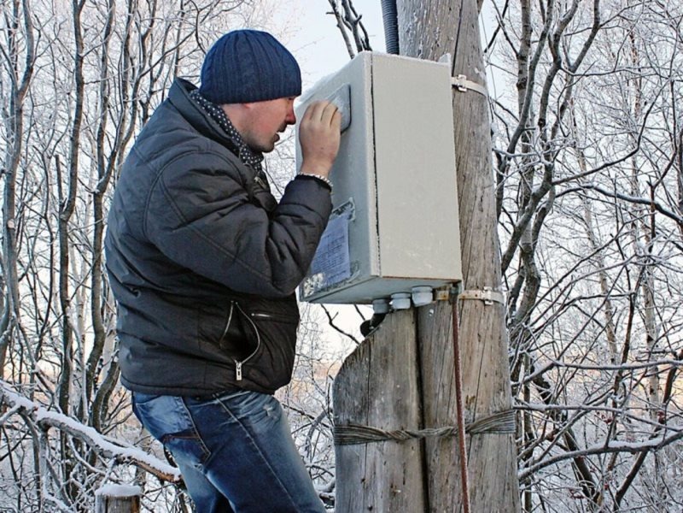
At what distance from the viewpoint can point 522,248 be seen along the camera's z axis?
443 centimetres

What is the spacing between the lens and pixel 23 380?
7625 mm

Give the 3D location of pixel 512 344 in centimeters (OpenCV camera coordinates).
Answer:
(97, 50, 417)

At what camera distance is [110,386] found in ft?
19.6

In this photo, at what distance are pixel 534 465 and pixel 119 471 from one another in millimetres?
2675

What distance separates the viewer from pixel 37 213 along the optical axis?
662 centimetres

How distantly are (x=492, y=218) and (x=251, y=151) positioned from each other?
0.71 metres

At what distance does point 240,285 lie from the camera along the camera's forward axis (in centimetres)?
157

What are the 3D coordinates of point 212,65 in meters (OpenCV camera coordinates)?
(-0.31, -0.46, 1.77)

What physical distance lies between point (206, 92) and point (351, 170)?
0.41 metres

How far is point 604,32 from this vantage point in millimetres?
10797

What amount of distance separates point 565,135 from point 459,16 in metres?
2.45

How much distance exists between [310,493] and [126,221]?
733mm

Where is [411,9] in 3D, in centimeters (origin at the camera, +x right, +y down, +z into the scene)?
(22, -76, 227)

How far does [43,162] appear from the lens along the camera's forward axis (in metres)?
5.97

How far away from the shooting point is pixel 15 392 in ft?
15.9

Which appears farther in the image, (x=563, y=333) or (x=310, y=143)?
(x=563, y=333)

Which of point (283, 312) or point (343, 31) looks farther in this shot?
point (343, 31)

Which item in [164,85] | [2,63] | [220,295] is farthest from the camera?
[164,85]

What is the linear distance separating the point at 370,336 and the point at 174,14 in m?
5.39

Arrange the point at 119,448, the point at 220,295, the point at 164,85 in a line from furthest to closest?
the point at 164,85 → the point at 119,448 → the point at 220,295

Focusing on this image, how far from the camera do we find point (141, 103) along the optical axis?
21.1ft
